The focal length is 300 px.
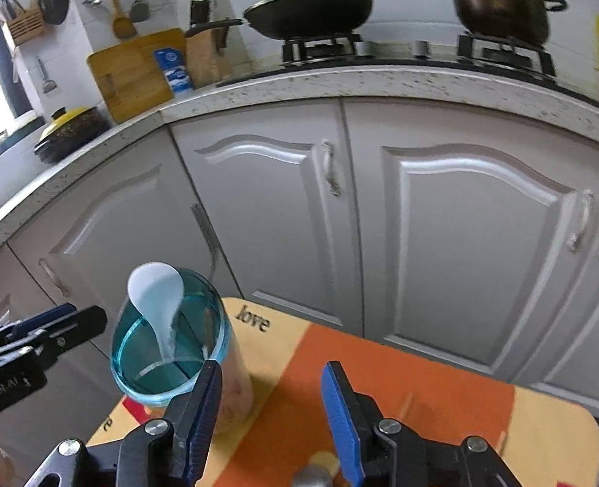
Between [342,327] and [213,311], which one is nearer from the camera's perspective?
[213,311]

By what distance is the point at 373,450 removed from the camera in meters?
0.066

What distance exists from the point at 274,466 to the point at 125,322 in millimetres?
205

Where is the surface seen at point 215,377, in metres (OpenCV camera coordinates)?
(-0.030, 0.049, 0.099)

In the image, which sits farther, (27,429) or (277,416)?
(27,429)

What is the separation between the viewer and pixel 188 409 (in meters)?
0.076

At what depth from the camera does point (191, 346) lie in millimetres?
269

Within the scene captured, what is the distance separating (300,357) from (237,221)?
517 millimetres

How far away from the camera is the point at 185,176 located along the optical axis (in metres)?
0.748

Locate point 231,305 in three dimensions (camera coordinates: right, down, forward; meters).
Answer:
(-0.097, 0.088, 0.420)

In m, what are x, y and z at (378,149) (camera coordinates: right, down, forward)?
(0.131, -0.156, 0.467)

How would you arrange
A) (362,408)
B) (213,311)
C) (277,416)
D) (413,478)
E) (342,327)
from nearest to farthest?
(413,478)
(362,408)
(213,311)
(277,416)
(342,327)

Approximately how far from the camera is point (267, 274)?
867 millimetres

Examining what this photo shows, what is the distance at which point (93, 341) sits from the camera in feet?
1.851

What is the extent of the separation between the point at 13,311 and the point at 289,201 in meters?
0.638

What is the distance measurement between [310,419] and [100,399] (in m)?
0.657

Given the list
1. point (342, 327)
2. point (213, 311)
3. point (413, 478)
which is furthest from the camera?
point (342, 327)

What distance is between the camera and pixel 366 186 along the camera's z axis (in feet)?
1.722

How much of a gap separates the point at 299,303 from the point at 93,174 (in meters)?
0.656

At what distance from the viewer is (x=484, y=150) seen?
368mm

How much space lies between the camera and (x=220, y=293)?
94.9cm

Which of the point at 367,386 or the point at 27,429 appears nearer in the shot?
the point at 367,386

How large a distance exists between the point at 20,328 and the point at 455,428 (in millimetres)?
379
